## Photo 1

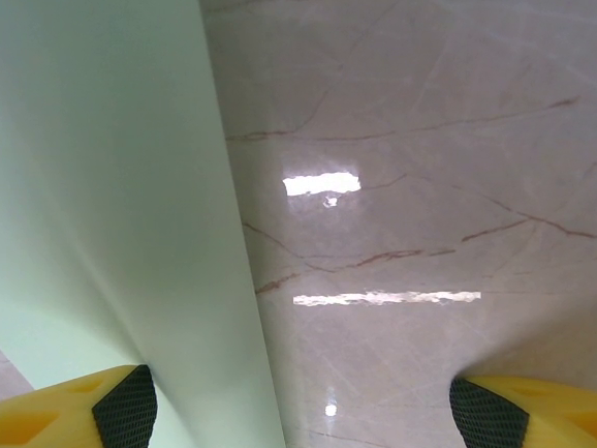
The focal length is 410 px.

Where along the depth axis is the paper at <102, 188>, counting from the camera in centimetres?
6.8cm
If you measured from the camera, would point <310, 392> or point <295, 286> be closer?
point <295, 286>
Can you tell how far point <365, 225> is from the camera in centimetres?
6.5cm
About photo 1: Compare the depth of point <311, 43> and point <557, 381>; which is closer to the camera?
point <311, 43>
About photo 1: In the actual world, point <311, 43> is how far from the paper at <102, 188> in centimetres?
4.2cm
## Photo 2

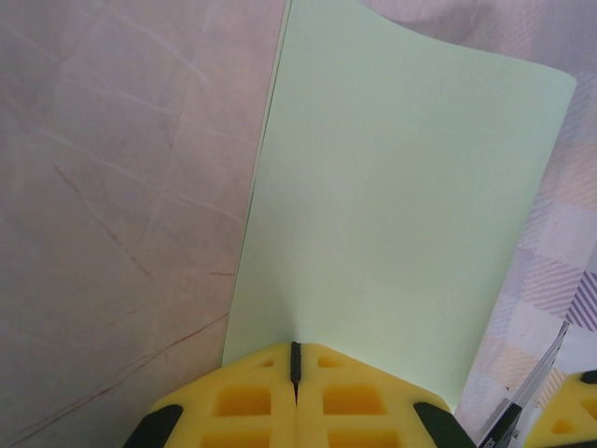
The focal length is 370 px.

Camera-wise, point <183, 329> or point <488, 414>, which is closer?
point <183, 329>
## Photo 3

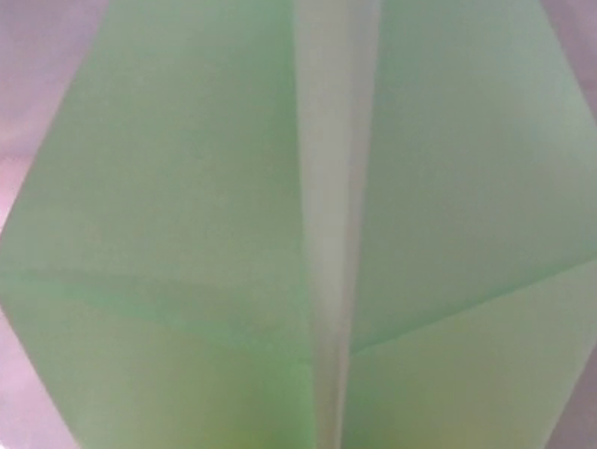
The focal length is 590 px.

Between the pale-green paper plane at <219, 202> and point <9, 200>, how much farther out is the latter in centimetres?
2.2cm
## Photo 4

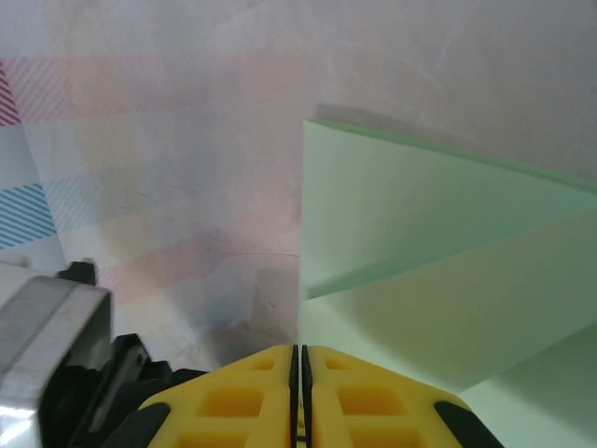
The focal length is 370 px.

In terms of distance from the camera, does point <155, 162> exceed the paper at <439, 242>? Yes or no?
yes
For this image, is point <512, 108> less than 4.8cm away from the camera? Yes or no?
no
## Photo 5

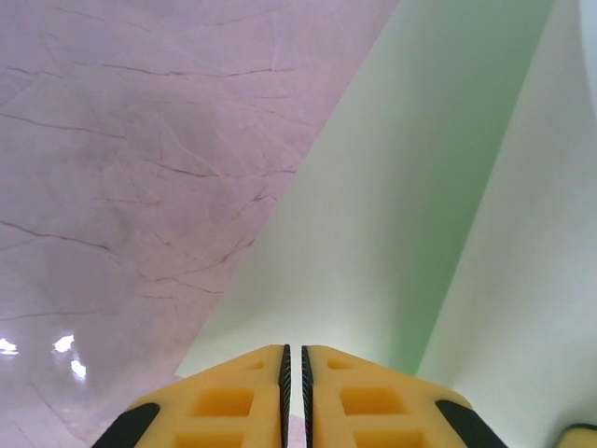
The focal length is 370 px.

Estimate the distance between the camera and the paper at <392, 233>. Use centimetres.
11.7cm
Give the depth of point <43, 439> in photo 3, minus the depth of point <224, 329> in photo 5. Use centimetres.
2.7cm
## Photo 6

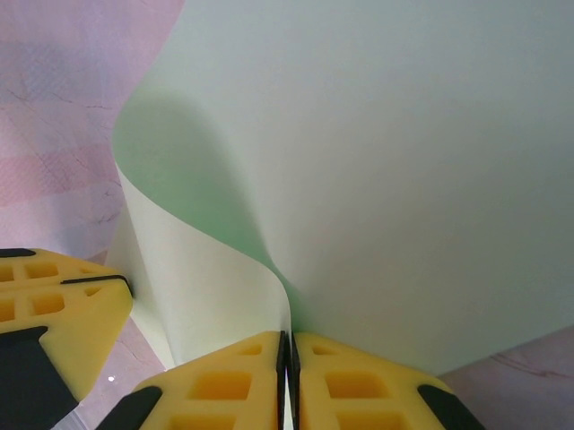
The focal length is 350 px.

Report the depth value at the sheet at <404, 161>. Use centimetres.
6.1cm
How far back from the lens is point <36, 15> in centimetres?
12.3cm
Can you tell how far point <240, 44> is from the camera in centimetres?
7.4cm
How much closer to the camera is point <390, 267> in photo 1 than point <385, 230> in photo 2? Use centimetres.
3.2cm
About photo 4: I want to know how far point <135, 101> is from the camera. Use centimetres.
19.1cm
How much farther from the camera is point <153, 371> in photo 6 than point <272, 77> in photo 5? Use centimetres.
6.5cm
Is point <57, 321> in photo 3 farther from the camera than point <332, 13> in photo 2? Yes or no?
yes
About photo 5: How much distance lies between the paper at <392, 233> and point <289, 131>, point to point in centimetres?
4.7cm
